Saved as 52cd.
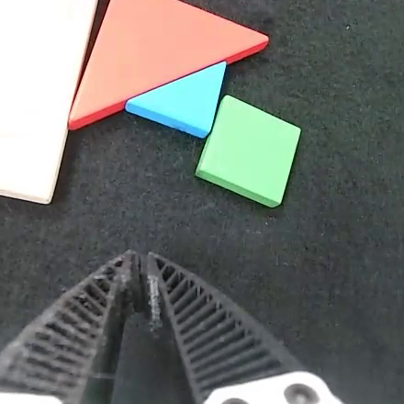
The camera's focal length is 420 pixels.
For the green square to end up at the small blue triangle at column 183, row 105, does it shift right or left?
left
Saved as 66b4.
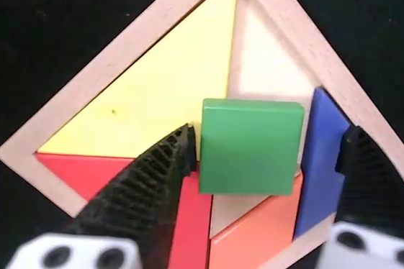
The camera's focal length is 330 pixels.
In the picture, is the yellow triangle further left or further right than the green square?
left
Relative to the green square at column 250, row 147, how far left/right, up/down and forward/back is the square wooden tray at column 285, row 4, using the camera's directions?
right by 0.013 meters, up by 0.052 meters, forward by 0.001 meters
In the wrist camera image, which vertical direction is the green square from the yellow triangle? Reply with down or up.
down
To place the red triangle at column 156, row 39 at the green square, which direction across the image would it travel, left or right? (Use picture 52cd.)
right
